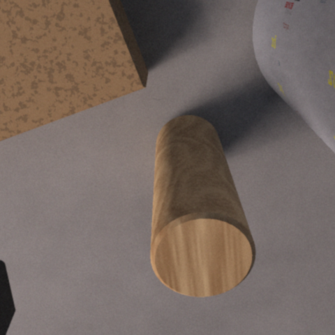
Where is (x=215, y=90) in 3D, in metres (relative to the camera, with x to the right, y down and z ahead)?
(0.021, -0.035, 0.178)

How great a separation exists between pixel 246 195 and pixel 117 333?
0.119 meters

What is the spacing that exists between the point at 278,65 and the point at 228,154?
0.069m

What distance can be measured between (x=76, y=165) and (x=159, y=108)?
0.050 meters

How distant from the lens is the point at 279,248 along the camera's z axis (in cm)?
21.7

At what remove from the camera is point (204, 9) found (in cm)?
16.4

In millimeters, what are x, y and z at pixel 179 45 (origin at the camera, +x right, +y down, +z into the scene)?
(5, -52, 170)

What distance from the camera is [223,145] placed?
0.190 m

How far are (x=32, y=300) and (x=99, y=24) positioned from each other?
0.166 metres

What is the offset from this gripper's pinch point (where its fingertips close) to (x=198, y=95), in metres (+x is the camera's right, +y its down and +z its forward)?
(0.006, -0.059, 0.086)

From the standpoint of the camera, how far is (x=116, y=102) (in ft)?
0.592

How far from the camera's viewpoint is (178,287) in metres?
0.117

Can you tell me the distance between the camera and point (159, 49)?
6.71 inches

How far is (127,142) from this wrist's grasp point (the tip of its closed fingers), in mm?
107

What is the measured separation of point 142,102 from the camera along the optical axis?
18.1 centimetres

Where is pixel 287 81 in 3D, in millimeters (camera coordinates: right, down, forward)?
(37, -27, 123)

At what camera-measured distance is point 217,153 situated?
15.0cm

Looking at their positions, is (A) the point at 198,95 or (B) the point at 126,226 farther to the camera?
(B) the point at 126,226

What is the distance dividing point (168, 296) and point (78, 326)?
0.194 feet

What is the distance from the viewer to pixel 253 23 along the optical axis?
0.160 meters

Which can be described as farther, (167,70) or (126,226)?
(126,226)

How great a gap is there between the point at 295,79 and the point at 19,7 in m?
0.095
